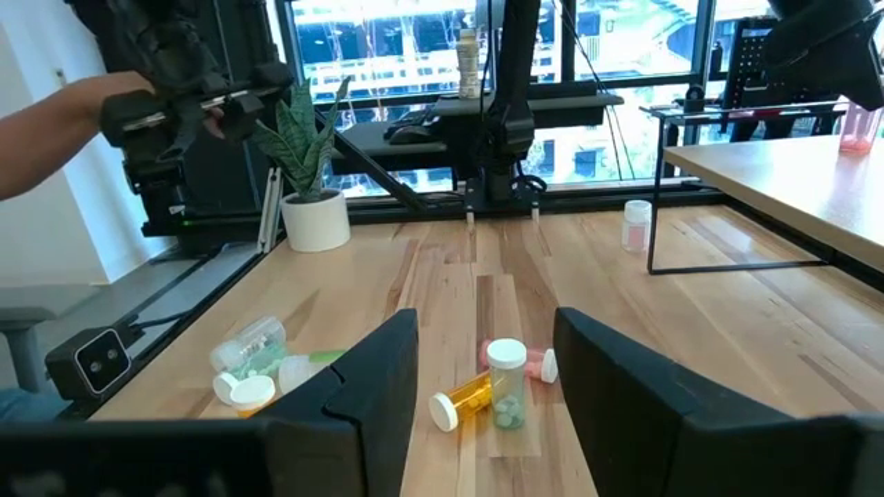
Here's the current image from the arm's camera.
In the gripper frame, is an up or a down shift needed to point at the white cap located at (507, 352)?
Down

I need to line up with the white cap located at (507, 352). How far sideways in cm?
2.5 cm right

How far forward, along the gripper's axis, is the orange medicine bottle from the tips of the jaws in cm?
Approximately 16.6 cm

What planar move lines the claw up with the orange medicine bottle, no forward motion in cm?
0.8 cm left; 16.3 cm down

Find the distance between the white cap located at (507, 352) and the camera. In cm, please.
Approximately 29.4 cm

